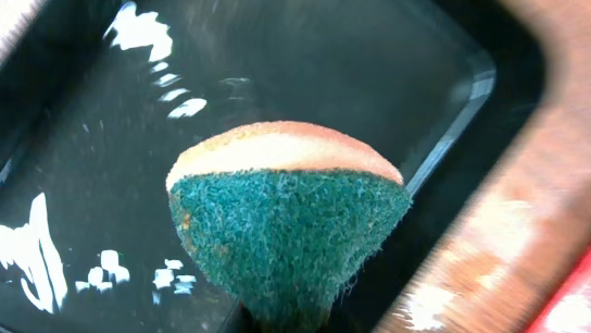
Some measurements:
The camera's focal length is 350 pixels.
1. What's the z-distance of the spot at (43, 192) from the camera?
(A) 16.7cm
(B) 7.7cm
A
2. What's the z-distance of the spot at (544, 287) from the camera?
(A) 21.6cm
(B) 33.5cm
A
3. What's the z-distance of the spot at (548, 171) from the camera?
(A) 10.1cm
(B) 20.4cm
(C) 5.0cm
B
4. What's the z-distance of the spot at (14, 311) from the camera?
(A) 17.4cm
(B) 8.9cm
A
5. What's the z-distance of the spot at (223, 2) from the camera?
(A) 16.5cm
(B) 8.6cm
A
6. What's the z-distance of the spot at (335, 264) from the camera?
(A) 7.1cm
(B) 10.4cm
A
7. If I'm looking through this camera, how far away is the spot at (211, 109)?
(A) 10.6cm
(B) 17.2cm
(C) 6.6cm
(D) 27.7cm
B
8. Give the 3D distance separating the spot at (211, 109) and the spot at (544, 287).
(A) 22.3cm
(B) 13.5cm
A
